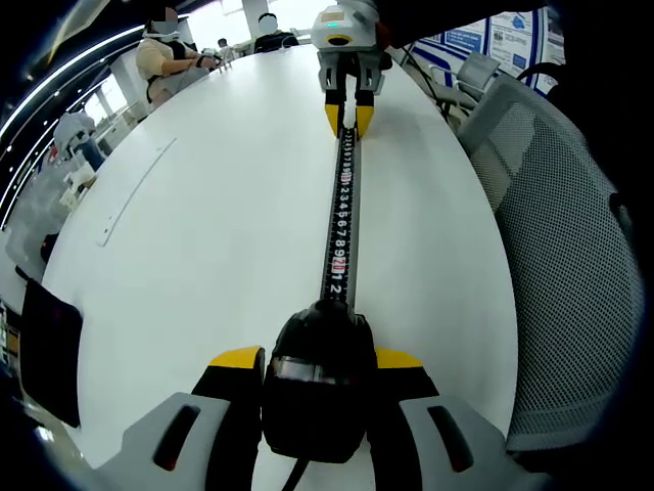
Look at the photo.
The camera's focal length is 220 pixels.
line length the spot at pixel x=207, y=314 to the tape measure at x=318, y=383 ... 150 mm
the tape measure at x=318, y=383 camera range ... 74 mm
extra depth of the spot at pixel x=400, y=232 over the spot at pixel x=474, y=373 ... 74 mm
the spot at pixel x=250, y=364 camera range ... 85 mm
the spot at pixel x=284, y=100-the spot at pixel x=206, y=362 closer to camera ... the spot at pixel x=206, y=362
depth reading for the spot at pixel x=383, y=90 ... 391 mm
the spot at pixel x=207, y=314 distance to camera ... 178 mm
